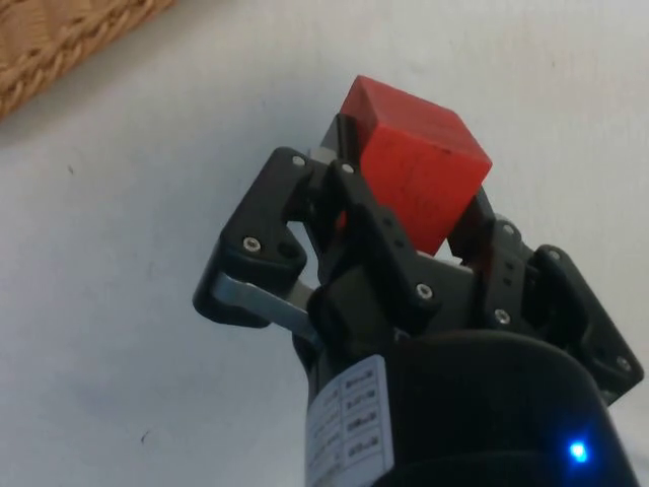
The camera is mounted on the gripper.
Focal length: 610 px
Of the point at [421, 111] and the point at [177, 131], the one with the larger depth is the point at [177, 131].
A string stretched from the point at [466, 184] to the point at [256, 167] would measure 19.7 cm.
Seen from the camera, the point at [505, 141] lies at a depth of 40.1 cm.
